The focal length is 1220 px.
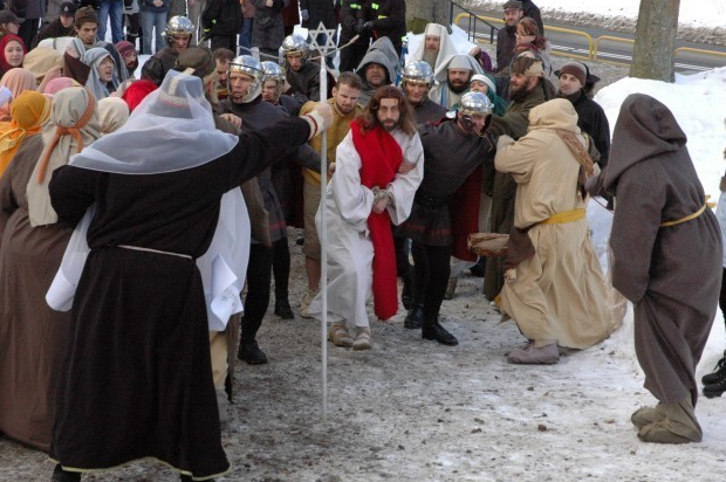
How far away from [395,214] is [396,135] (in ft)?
1.87

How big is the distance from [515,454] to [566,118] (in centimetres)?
283

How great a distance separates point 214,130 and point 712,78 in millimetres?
13432

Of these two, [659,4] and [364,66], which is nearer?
[364,66]

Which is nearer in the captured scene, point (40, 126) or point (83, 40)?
point (40, 126)

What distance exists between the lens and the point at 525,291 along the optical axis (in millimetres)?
8709

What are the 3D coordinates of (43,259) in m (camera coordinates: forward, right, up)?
(6.40, -1.68, -0.10)

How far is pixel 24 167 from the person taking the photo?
21.7ft

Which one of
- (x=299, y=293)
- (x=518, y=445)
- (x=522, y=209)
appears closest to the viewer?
(x=518, y=445)

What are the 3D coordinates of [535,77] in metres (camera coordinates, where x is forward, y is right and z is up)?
(9.66, 1.37, 1.29)

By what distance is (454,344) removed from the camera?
9019 millimetres

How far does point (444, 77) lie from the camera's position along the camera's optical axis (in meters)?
11.8

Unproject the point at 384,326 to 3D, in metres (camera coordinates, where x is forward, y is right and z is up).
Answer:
(9.50, 0.17, -0.67)

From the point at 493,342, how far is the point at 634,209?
2869mm

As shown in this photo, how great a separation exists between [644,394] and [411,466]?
203 centimetres

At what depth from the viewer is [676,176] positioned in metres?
6.57

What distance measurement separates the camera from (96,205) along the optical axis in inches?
222

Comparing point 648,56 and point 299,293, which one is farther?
point 648,56

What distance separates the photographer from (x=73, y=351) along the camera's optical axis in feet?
18.6

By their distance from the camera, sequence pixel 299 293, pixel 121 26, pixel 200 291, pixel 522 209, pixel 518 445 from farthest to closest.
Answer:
pixel 121 26 > pixel 299 293 > pixel 522 209 > pixel 518 445 > pixel 200 291

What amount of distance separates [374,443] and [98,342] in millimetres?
1867

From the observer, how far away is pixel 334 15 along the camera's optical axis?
57.6 feet

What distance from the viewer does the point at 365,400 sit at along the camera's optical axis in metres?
7.60
